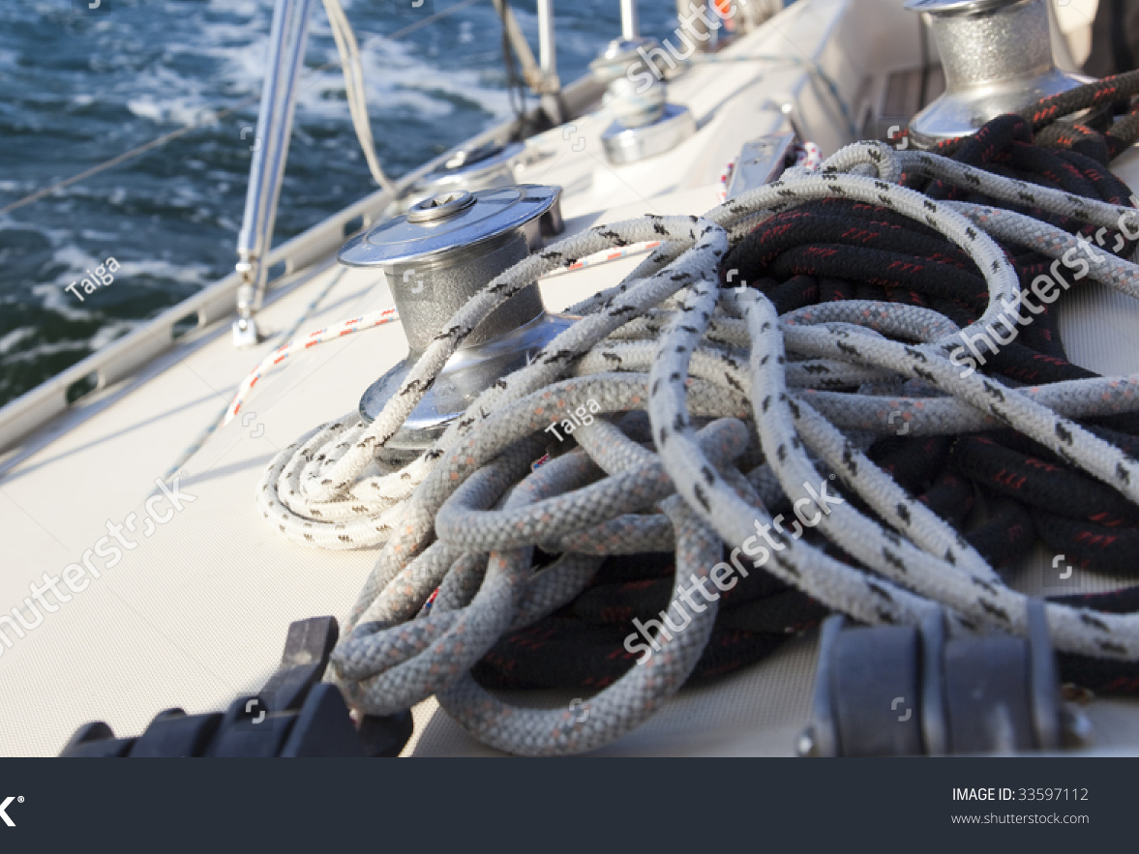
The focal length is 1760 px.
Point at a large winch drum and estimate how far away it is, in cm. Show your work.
Pixel: (448, 281)
Opposite edges: (413, 447), (489, 189)
Size in pixels = √((489 - 413)² + (447 - 189)²) = 269 px
Actual size ≈ 17.0 cm
Depth = focal length · actual size / size in pixels = 1760 · 17.0 / 269 = 111.2 cm
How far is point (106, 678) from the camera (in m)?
1.04
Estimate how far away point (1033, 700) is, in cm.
72.6
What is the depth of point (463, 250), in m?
1.08
